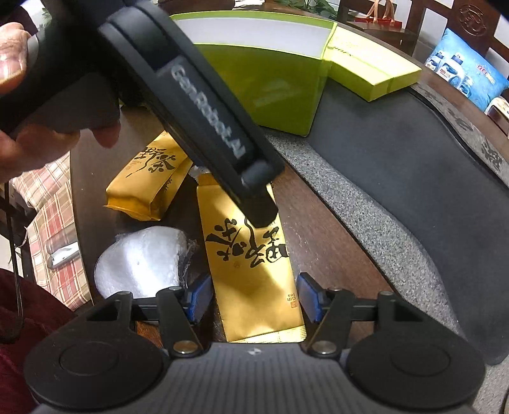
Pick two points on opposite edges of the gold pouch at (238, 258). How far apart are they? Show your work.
Physical size ≈ 4.8 cm
Edges: (208, 264), (287, 249)
Size in the image = √((287 − 208)² + (264 − 249)²) = 80 px
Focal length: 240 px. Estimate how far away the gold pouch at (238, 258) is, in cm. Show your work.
Depth = focal length × physical size / size in the image = 240 × 4.8 / 80 = 14.4 cm
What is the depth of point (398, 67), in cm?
29.1
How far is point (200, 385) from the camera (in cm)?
4.1
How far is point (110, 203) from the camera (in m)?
0.183
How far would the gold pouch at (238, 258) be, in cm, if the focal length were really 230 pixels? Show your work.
Depth = focal length × physical size / size in the image = 230 × 4.8 / 80 = 13.8 cm
